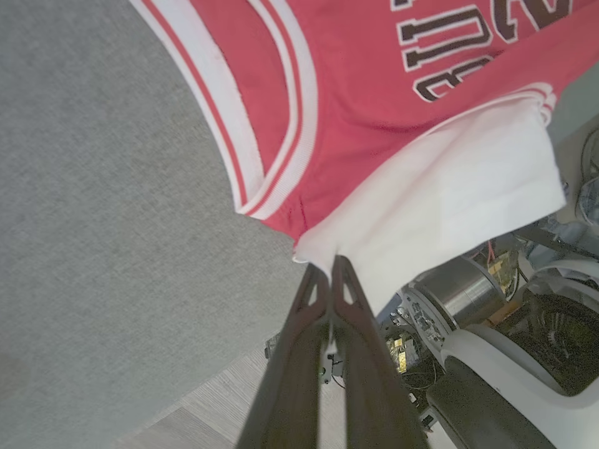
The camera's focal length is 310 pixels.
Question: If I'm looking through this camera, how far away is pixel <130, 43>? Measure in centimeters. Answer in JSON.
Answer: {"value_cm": 15.0}

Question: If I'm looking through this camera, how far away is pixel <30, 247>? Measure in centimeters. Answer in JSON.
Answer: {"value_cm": 17.3}

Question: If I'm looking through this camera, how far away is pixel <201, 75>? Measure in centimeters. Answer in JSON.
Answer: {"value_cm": 16.0}

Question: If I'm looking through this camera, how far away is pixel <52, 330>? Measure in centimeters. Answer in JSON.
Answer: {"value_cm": 19.4}

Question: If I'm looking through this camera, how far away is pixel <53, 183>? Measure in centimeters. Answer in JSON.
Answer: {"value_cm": 16.4}

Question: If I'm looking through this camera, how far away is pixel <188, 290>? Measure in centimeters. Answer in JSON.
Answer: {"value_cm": 20.9}

